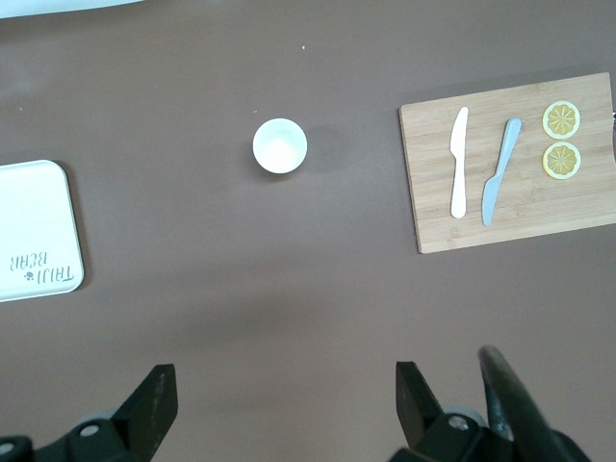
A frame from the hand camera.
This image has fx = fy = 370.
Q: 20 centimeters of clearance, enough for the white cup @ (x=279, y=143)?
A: Yes.
